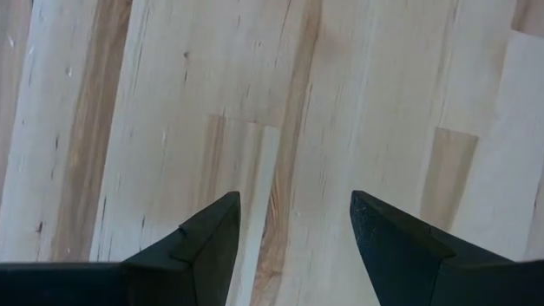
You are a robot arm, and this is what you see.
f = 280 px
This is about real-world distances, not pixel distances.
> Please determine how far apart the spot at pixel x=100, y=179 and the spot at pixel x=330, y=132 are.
around 12.5 centimetres
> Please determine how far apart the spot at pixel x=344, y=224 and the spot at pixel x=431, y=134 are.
around 7.7 centimetres
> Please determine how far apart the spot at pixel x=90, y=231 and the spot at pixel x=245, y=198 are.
around 8.1 centimetres
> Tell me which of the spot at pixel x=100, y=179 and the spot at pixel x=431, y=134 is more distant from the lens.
the spot at pixel x=431, y=134
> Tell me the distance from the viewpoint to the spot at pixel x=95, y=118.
around 14.2 centimetres
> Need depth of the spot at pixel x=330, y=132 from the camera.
around 16.0 centimetres
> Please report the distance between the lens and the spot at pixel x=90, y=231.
around 14.4 centimetres
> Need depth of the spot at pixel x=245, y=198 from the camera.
around 15.5 centimetres
